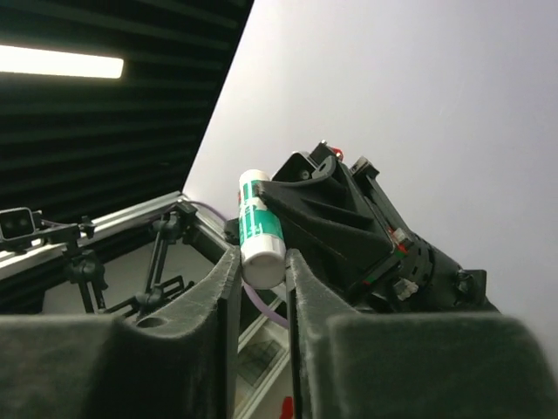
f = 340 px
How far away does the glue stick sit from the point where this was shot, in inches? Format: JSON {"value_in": 5.3}
